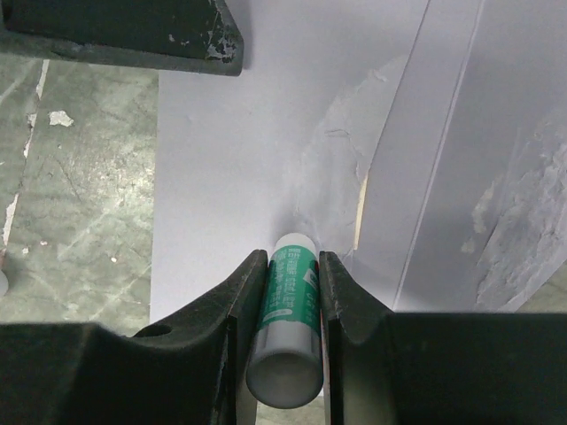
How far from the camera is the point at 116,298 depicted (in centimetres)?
17.8

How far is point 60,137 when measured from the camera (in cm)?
15.2

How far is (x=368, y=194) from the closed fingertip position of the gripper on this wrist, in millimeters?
40

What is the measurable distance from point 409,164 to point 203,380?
0.391ft

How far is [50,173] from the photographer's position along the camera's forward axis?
0.516 ft

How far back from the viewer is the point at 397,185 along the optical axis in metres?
0.154

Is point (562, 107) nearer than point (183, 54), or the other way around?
point (183, 54)

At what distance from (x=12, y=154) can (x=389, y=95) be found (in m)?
0.146

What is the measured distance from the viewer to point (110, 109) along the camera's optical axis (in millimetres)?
148

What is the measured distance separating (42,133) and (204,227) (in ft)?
0.229

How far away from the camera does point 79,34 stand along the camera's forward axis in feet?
0.256

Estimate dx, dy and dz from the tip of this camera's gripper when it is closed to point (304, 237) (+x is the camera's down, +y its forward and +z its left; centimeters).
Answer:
(-0.8, 0.6, -0.4)

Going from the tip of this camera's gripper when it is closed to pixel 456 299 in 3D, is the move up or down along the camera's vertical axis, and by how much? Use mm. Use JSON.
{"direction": "down", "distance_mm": 23}

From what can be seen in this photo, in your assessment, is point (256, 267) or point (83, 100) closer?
point (256, 267)

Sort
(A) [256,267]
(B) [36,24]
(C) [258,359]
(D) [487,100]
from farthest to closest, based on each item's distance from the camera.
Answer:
(D) [487,100], (A) [256,267], (C) [258,359], (B) [36,24]

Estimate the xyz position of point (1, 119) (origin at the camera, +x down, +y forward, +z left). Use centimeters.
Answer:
(-3.5, 15.0, 10.5)

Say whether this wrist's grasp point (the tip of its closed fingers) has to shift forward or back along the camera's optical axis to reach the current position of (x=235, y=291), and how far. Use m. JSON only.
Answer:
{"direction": "back", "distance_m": 0.049}

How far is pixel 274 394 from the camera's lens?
9.7cm

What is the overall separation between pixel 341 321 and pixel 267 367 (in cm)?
2.9

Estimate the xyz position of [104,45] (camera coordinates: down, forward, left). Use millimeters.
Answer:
(-36, 84, 38)

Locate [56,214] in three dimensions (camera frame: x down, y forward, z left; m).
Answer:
(0.001, 0.164, 0.093)

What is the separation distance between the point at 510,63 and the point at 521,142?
0.105 ft

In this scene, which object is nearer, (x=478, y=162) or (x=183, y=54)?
(x=183, y=54)

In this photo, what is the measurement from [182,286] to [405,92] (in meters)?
0.124

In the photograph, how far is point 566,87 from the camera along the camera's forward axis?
5.54 inches

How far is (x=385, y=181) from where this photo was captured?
0.154 m

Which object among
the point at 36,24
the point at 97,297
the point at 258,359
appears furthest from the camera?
the point at 97,297
